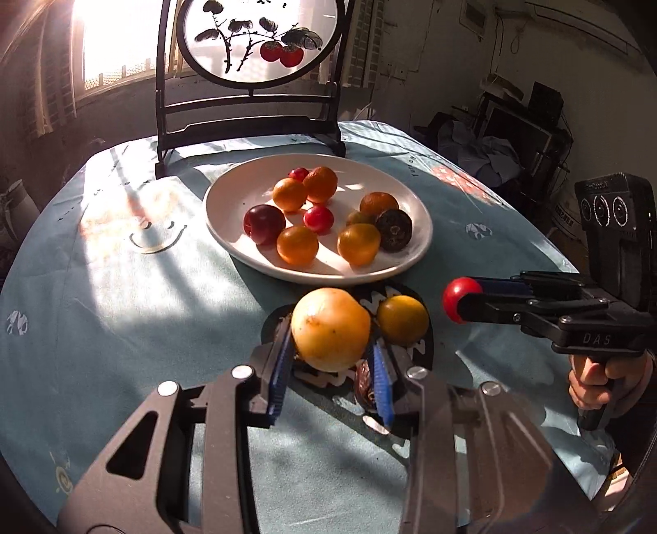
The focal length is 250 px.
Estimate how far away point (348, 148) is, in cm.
50.2
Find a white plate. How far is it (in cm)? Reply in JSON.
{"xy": [247, 186], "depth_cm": 30.9}
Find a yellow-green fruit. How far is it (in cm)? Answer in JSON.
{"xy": [331, 325], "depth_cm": 10.1}
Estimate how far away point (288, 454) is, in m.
0.121
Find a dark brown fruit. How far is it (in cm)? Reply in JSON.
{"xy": [393, 223], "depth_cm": 24.8}
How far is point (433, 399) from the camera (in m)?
0.065
